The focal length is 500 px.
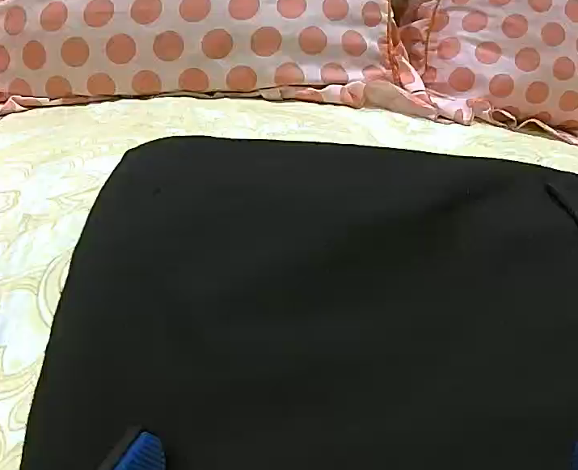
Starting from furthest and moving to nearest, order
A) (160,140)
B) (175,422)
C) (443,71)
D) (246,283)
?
(443,71)
(160,140)
(246,283)
(175,422)

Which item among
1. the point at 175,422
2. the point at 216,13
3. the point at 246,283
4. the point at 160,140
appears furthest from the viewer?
the point at 216,13

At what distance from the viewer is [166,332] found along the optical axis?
0.472ft

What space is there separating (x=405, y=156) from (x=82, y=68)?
32.7cm

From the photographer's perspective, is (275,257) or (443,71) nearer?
(275,257)

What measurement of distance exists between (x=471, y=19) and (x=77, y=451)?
1.761 feet

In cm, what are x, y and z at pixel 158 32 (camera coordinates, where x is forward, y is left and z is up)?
(41.6, 12.2, 18.4)

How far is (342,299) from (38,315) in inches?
4.47

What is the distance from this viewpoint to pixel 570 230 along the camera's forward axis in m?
0.203

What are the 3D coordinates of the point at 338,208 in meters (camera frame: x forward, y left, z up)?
(0.199, -0.020, 0.011)

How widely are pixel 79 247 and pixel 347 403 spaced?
0.114 metres

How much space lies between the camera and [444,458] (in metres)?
0.114

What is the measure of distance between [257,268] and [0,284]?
0.372ft

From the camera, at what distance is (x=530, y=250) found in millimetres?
189

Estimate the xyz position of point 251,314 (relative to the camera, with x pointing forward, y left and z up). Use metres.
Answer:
(0.153, 0.012, -0.024)

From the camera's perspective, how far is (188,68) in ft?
1.424

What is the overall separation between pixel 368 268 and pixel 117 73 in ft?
1.155

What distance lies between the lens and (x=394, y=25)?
0.493m

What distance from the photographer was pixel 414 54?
53.1cm

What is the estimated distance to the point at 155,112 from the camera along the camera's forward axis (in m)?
0.398

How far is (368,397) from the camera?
0.130 meters

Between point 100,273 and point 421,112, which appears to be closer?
point 100,273
